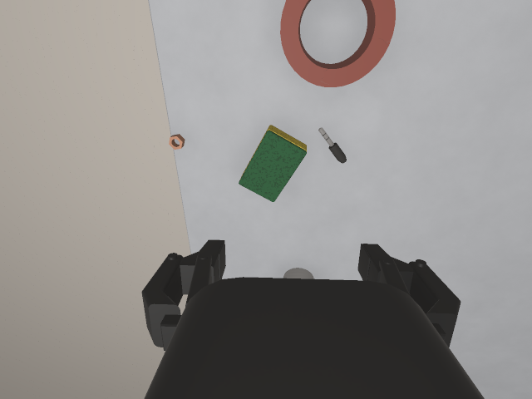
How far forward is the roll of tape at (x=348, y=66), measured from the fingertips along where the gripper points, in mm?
around 197 mm
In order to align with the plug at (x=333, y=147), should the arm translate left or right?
right
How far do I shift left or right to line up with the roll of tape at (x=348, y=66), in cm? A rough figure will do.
right: 7 cm
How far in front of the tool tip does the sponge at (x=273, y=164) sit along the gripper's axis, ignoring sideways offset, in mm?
around 250 mm
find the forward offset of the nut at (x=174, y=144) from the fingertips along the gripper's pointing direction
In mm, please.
around 287 mm
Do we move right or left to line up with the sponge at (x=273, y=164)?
left
